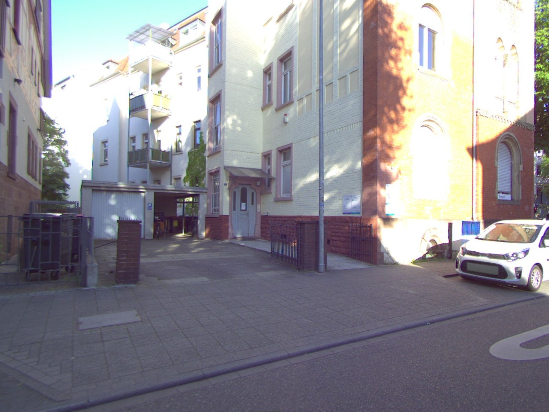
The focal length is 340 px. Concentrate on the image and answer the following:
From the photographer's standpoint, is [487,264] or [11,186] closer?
[487,264]

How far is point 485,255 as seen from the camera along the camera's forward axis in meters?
7.52

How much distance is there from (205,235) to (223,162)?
3370 millimetres

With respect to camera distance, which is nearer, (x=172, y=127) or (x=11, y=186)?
(x=11, y=186)

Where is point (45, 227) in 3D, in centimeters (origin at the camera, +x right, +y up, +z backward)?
(-449, -40, -664)

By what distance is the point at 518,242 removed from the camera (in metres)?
7.35

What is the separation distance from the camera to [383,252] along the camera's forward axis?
1018 centimetres

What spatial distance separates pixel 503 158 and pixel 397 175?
6.78 metres

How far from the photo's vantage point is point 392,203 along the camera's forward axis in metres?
10.5

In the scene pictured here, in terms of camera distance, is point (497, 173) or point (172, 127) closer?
point (497, 173)

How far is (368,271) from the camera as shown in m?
8.32

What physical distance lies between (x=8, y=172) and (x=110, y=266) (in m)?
4.92

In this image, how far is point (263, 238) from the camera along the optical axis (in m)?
15.0

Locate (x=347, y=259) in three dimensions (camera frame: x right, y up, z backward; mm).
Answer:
(2190, -1527, -10127)

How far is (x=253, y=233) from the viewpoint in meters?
16.4

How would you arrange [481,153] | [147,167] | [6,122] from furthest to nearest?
[147,167]
[481,153]
[6,122]

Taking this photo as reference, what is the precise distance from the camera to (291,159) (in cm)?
1420

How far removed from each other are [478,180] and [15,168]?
16.2m

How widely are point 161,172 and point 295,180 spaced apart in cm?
1708

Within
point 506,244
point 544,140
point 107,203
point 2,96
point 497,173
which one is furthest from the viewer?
point 544,140

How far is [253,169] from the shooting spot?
15790mm

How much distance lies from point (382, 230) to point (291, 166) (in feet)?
17.1

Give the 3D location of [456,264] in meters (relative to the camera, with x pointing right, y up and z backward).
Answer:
(4.42, -1.37, -8.16)
